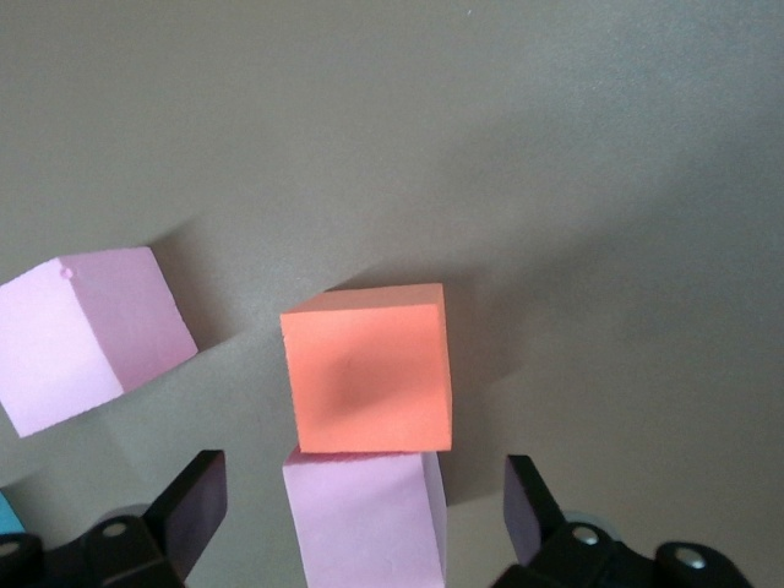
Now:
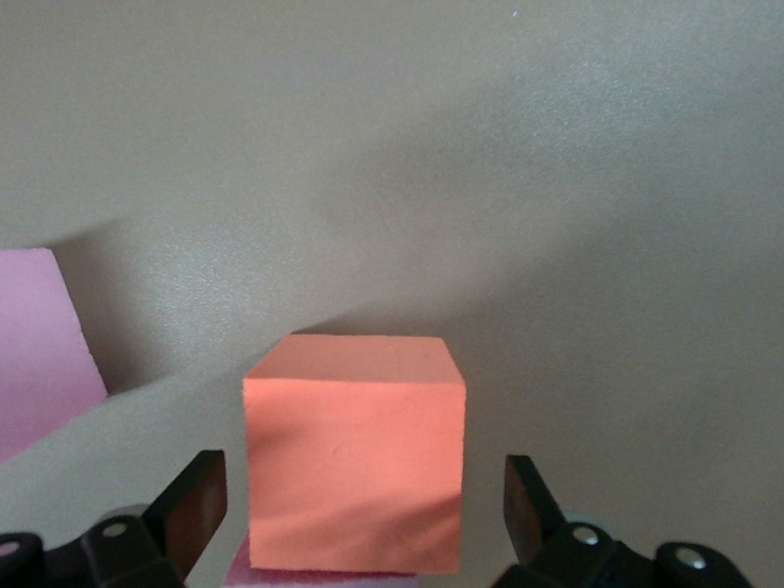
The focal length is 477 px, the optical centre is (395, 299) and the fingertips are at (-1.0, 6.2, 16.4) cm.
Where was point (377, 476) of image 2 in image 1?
[381, 377]
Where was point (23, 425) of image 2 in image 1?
[143, 368]
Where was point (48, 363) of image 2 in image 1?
[155, 326]
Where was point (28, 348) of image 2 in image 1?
[141, 316]
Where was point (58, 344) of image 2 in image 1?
[160, 315]
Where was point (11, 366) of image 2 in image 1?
[132, 328]
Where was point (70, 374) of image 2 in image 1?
[170, 335]
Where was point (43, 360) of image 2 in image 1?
[152, 325]
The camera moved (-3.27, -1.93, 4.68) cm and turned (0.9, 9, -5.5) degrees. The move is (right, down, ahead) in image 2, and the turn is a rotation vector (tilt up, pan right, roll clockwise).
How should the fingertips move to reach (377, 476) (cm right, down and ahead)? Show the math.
Same point in image 1: (381, 377)
Lens distortion: small
Without the rotation = (381, 377) rotated by (-0.9, -9, 5.5) degrees = (297, 381)
Disparity in y = 381 - 476 = -95 px
Pixels from centre = 381 - 299 = 82 px
Depth = (focal length × move down - pixels from centre × move ahead) / disparity = (477 × (-1.93) - 82 × 4.68) / (-95) = (-920.61 - 383.76) / (-95) = -1304.37 / (-95) = 13.7 cm
Right of the camera = (x - centre x) × depth / focal length = (377 - 395) × 13.7 / 477 = -0.5 cm
Down from the camera = (y - centre y) × depth / focal length = (476 - 299) × 13.7 / 477 = 5.1 cm
Offset = (right, down, depth) - fingertips = (-0.5, 5.1, 13.7) - (-1.0, 6.2, 16.4) = (0.5, -1.1, -2.7) cm
Between the fingers? maybe
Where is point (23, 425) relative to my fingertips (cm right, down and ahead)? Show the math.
Same point in image 1: (143, 368)
Lens distortion: small
Without the rotation = (143, 368) rotated by (-0.9, -9, 5.5) degrees = (30, 352)
Disparity in y = 352 - 425 = -73 px
Pixels from centre = 352 - 299 = 53 px
Depth = (focal length × move down - pixels from centre × move ahead) / disparity = (477 × (-1.93) - 53 × 4.68) / (-73) = (-920.61 - 248.04) / (-73) = -1168.65 / (-73) = 16.0 cm
Right of the camera = (x - centre x) × depth / focal length = (23 - 395) × 16.0 / 477 = -12.5 cm
Down from the camera = (y - centre y) × depth / focal length = (425 - 299) × 16.0 / 477 = 4.2 cm
Offset = (right, down, depth) - fingertips = (-12.5, 4.2, 16.0) - (-1.0, 6.2, 16.4) = (-11.5, -2.0, -0.4) cm
Between the fingers? no
